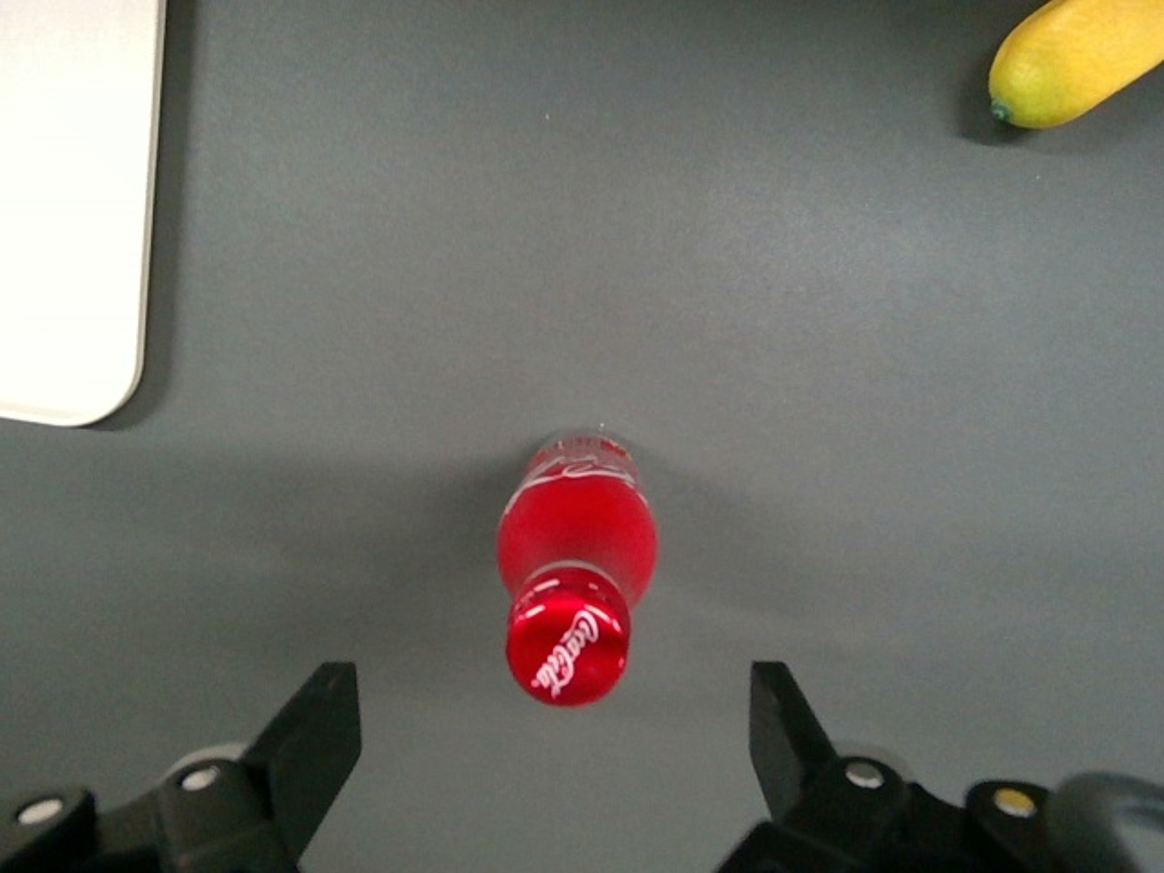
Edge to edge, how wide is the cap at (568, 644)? About 26 mm across.
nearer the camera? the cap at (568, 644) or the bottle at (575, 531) The closer one is the cap.
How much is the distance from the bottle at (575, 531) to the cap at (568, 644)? They're about 46 mm apart.
